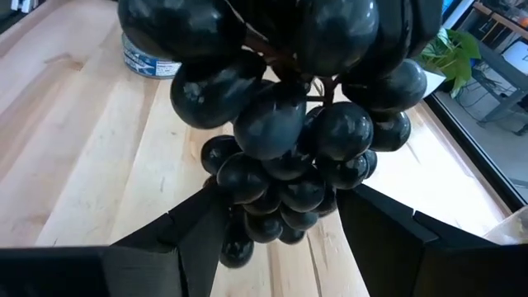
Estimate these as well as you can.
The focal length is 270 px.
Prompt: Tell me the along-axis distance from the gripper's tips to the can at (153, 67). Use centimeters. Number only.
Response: 26.0

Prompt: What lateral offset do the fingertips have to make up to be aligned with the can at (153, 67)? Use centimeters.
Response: 15.1 to the left

